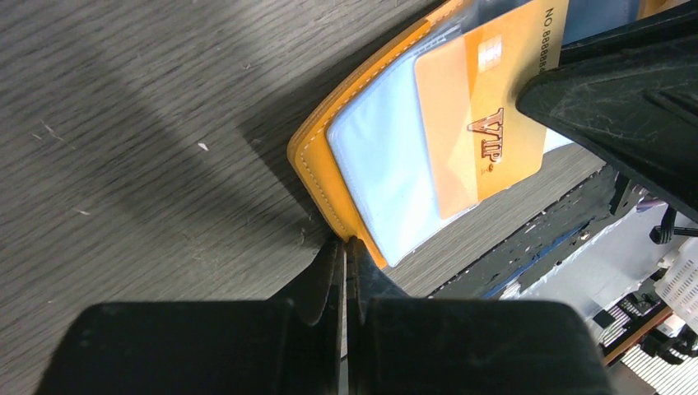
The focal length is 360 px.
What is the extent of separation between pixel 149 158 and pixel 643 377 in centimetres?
306.9

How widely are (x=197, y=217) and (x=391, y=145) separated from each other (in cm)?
6.6

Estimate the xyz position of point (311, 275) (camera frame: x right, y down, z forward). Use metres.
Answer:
(-0.010, 0.021, 0.099)

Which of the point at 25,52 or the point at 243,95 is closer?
the point at 25,52

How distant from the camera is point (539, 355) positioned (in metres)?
0.031

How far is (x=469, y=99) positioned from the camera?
0.399 ft

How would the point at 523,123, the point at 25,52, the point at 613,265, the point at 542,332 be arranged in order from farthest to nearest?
1. the point at 613,265
2. the point at 523,123
3. the point at 25,52
4. the point at 542,332

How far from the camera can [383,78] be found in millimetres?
102

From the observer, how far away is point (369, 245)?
145mm

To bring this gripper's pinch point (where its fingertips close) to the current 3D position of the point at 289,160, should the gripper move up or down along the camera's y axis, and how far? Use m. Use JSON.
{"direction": "up", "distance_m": 0.030}

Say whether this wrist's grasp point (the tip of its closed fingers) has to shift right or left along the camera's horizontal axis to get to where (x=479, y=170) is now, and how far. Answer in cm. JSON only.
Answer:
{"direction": "right", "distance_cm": 5.8}

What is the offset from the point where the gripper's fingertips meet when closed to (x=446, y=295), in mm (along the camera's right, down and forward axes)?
(71, 50, 99)

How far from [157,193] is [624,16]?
0.175 metres

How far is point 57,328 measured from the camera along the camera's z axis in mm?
108

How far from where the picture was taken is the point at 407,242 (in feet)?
0.510

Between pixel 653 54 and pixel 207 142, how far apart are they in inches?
5.15

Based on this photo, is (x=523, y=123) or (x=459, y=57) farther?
(x=523, y=123)

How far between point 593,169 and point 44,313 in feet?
0.995

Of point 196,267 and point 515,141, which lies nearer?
point 196,267

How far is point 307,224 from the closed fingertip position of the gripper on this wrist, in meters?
0.020

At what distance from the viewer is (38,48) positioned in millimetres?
69

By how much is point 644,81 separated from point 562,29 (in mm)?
33

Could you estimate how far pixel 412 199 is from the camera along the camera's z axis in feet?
0.457

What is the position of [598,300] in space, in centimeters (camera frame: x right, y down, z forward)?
(40.1, 16.4, 56.5)

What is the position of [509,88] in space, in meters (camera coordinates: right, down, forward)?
(0.057, -0.039, 0.127)

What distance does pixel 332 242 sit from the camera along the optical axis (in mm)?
133

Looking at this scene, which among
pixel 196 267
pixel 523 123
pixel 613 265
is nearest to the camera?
pixel 196 267
